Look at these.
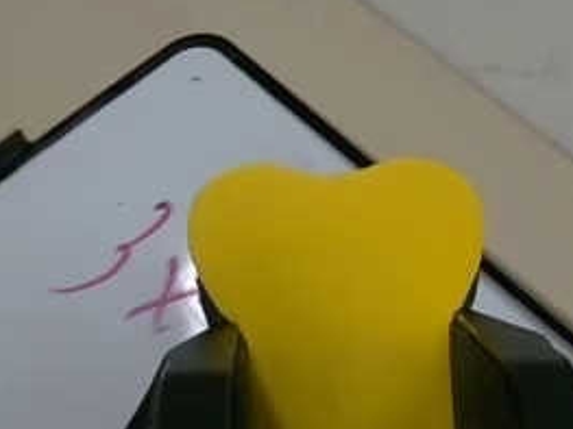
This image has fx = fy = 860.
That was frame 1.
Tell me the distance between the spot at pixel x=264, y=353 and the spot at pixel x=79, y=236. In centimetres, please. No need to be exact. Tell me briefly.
Roughly 12 cm.

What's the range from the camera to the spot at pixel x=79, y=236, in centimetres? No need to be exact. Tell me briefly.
Somewhere near 21 cm.

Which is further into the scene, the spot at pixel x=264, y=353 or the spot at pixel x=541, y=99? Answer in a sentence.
The spot at pixel x=541, y=99 sits farther back.

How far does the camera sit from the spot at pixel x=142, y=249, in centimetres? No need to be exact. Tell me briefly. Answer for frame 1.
Roughly 21 cm from the viewpoint.

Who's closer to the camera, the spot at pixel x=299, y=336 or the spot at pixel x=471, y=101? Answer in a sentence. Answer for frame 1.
It looks like the spot at pixel x=299, y=336 is nearer.

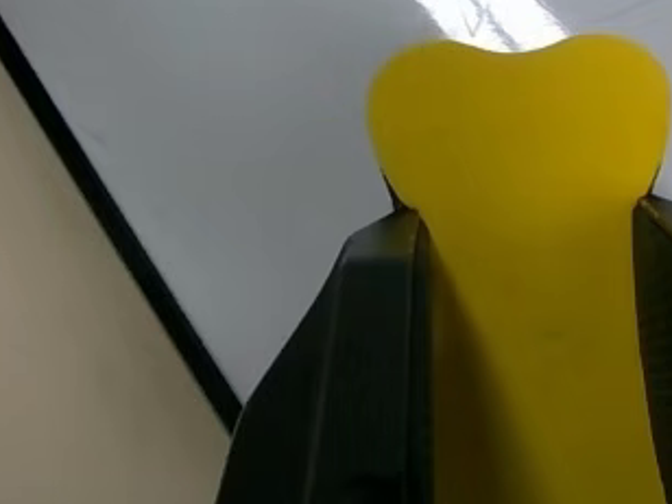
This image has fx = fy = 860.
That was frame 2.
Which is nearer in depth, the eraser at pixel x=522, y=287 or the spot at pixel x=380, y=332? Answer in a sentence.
It looks like the spot at pixel x=380, y=332 is nearer.

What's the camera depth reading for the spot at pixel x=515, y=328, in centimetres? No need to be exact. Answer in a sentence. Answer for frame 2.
That's 10 cm.

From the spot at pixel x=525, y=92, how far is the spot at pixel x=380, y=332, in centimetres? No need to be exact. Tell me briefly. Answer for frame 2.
Roughly 4 cm.

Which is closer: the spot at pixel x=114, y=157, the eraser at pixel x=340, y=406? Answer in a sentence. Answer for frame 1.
It's the eraser at pixel x=340, y=406.

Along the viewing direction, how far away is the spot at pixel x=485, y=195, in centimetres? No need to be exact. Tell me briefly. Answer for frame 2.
10 cm, roughly.

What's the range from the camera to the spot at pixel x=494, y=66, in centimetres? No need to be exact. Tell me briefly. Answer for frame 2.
Roughly 10 cm from the viewpoint.

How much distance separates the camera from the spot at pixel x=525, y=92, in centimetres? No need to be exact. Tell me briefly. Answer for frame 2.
10 cm.

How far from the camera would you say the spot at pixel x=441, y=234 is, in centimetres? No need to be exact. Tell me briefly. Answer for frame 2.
Somewhere near 10 cm.

